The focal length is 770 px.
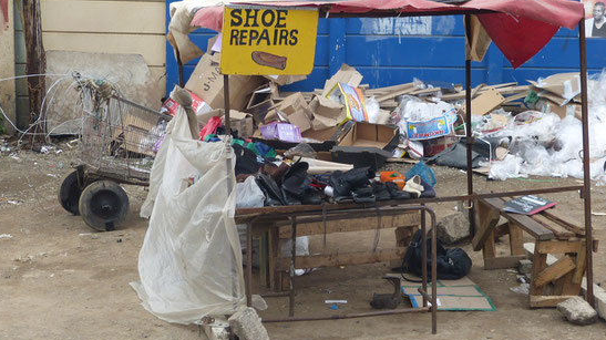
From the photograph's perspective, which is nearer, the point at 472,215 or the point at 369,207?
the point at 369,207

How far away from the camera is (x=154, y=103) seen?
11.0 metres

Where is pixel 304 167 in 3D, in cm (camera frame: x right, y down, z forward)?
(1, -1, 494)

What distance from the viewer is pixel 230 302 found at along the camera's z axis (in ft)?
15.4

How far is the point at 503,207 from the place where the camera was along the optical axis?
5.73 m

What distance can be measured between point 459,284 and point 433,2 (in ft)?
7.05

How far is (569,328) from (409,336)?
3.38ft

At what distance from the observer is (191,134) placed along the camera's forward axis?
5120 millimetres

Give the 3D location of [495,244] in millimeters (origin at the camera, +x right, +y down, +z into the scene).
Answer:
(1729, 666, 6881)

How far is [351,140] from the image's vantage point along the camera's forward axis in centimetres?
994

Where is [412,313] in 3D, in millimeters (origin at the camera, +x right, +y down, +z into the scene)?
(738, 969, 5182)

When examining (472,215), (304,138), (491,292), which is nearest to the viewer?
(491,292)

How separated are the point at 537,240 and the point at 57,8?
827 centimetres

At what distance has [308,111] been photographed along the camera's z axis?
9903 millimetres

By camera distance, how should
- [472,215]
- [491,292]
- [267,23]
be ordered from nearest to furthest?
[267,23], [491,292], [472,215]

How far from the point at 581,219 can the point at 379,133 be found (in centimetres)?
323

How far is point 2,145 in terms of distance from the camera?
10.7m

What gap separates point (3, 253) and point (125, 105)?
165 cm

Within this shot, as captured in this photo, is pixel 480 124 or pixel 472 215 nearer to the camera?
pixel 472 215

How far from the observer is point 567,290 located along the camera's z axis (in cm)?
517

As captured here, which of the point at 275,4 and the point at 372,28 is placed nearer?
the point at 275,4

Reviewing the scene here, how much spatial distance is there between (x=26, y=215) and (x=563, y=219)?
5.13m

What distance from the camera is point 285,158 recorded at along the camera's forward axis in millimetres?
7423
